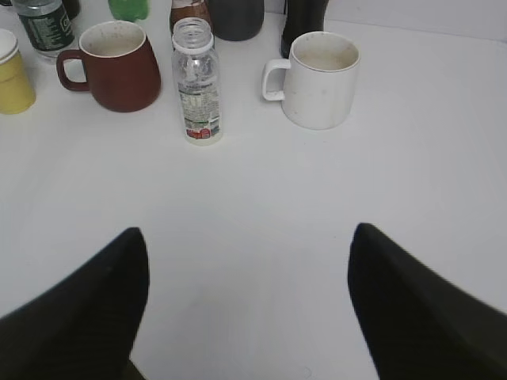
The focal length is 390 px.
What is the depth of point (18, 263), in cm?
36.7
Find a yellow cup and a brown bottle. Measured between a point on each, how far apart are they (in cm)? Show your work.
Yellow cup: at (17, 91), depth ≈ 47.3 cm
Brown bottle: at (178, 11), depth ≈ 47.3 cm
Gap in the image plane ≈ 21.8 cm
Depth gap = 47.3 - 47.3 = 0.0 cm
Straight-line distance = sqrt(gap in the image plane^2 + depth gap^2) = sqrt(21.8^2 + 0.0^2) = 21.8 cm
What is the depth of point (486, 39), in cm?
60.4
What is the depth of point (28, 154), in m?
0.45
